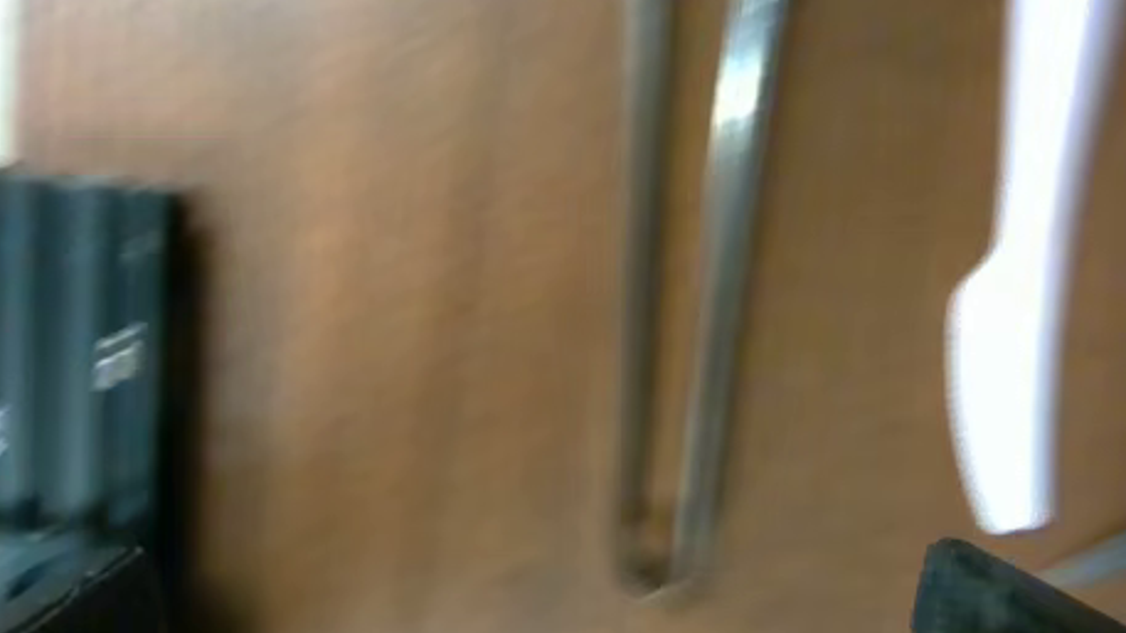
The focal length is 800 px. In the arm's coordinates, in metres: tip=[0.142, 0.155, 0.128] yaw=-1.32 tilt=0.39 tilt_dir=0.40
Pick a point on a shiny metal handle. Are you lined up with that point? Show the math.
Shiny metal handle: at (659, 575)
Where the gripper would land: (569, 385)
Gap right in the picture ~ 0.028 m
Gap up in the picture ~ -0.058 m
Picture right, in the arm's axes = (cos(yaw), sin(yaw)) = (cos(-1.32), sin(-1.32)) = (0.248, -0.969)
Picture up, in the arm's axes = (-sin(yaw), cos(yaw)) = (0.969, 0.248)
Move = gap right * picture right + gap up * picture up = 0.028 * (0.248, -0.969) + (-0.058) * (0.969, 0.248) = (-0.049, -0.042) m
New position = tip + move = (0.142, 0.155) + (-0.049, -0.042) = (0.093, 0.113) m
Length of the move = sqrt((-0.049)**2 + (-0.042)**2) = 0.065 m
Lined up (within 0.02 m)? 0.065 >= 0.02, so no
